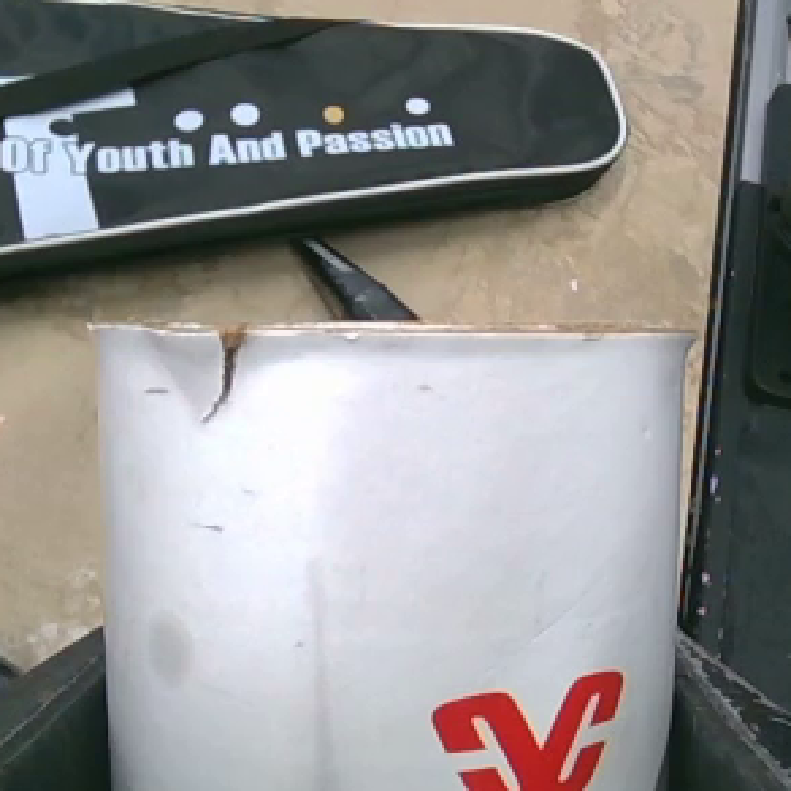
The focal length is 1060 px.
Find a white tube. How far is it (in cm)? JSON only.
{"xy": [391, 540], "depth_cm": 8.7}
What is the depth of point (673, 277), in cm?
48.1
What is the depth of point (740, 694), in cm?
11.4
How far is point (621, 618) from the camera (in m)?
0.10
